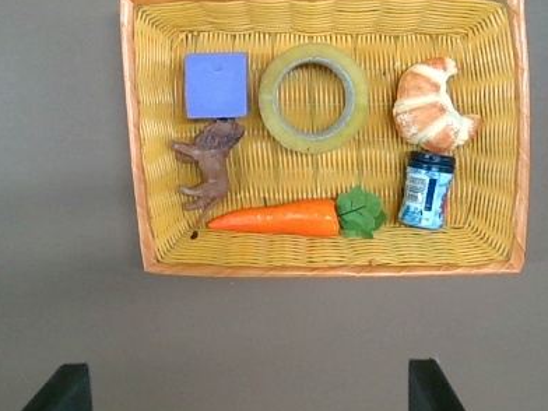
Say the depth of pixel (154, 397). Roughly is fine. 66 centimeters
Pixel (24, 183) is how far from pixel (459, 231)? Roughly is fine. 49 centimeters
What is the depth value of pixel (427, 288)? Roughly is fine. 62 centimeters
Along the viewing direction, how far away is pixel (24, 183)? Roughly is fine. 62 centimeters
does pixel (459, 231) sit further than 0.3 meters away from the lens yes
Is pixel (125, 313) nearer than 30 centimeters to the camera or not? no
